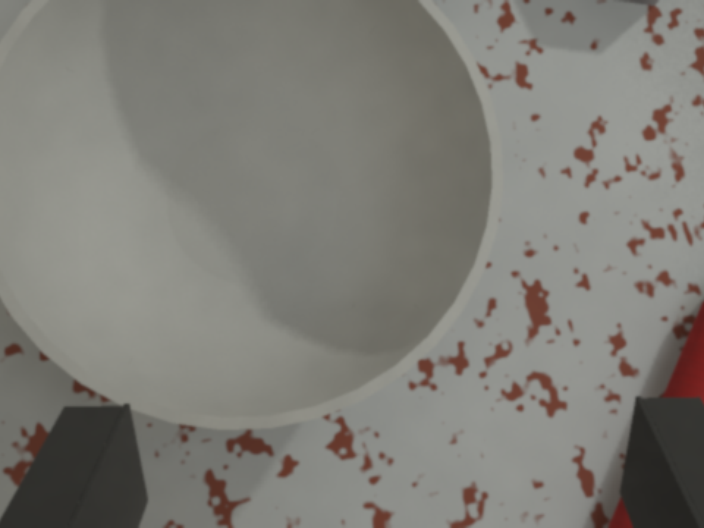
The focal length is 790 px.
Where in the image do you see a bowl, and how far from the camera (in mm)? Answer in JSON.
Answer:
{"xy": [233, 197], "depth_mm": 249}

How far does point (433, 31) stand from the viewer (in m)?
0.217

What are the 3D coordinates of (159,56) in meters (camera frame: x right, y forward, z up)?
(-0.058, 0.240, 0.062)

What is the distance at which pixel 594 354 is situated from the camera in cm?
25.6

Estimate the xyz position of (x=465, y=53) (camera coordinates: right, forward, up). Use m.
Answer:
(0.031, 0.212, 0.057)

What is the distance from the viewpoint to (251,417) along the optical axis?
0.634ft

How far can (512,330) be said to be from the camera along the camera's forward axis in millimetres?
254

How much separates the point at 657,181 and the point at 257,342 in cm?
14.6

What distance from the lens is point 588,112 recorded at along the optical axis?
268 millimetres

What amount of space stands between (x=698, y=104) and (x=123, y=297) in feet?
0.665

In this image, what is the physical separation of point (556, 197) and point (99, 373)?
15.4 centimetres

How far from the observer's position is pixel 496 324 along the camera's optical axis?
0.254m

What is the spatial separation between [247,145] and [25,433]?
108 millimetres

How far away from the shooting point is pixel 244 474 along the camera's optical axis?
9.48 inches

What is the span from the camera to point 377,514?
0.242m
